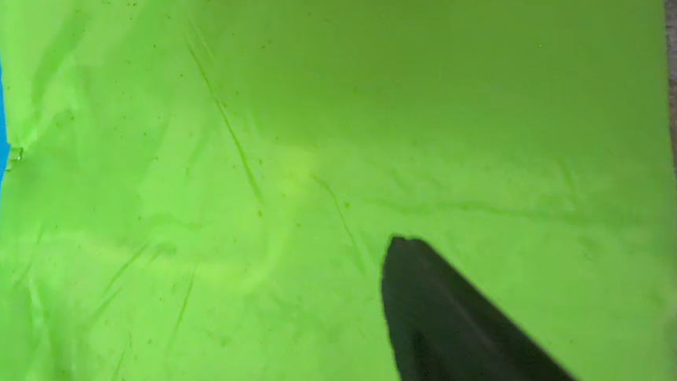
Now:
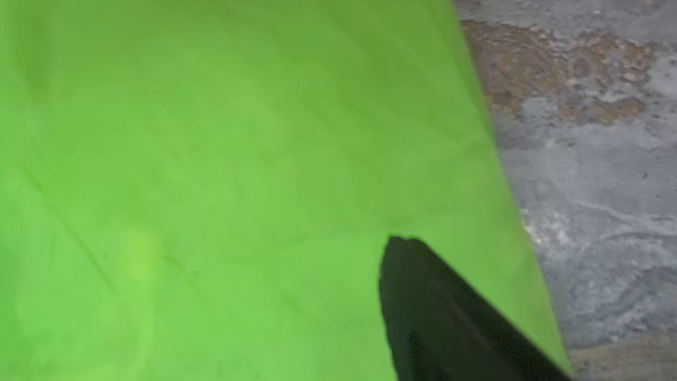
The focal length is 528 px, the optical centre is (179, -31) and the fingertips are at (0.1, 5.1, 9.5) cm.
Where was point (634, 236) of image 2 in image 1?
out of view
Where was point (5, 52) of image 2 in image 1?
out of view
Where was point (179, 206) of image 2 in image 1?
[344, 139]
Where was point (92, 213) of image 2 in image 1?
[254, 118]
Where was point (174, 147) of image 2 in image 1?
[352, 84]
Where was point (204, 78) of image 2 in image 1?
[399, 31]
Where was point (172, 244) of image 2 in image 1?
[329, 172]
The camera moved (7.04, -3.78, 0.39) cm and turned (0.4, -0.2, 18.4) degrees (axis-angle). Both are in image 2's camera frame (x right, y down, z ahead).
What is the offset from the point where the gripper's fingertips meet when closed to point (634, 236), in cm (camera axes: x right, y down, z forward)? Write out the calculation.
Same point in image 1: out of view, so can't triangulate
Depth ~ 16.9 cm
Right of the camera ~ 14.6 cm
Down from the camera ~ 8.0 cm
From the fingertips = (right, down, depth) - fingertips = (14.6, 8.0, 16.9) - (0.1, 5.1, 9.5) = (14.5, 2.9, 7.4) cm
Between the fingers? no
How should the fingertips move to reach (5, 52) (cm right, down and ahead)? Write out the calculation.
Same point in image 1: out of view, so can't triangulate
Depth ~ 19.2 cm
Right of the camera ~ -6.3 cm
Down from the camera ~ 2.8 cm
From the fingertips = (right, down, depth) - fingertips = (-6.3, 2.8, 19.2) - (0.1, 5.1, 9.5) = (-6.4, -2.3, 9.7) cm
Between the fingers? no
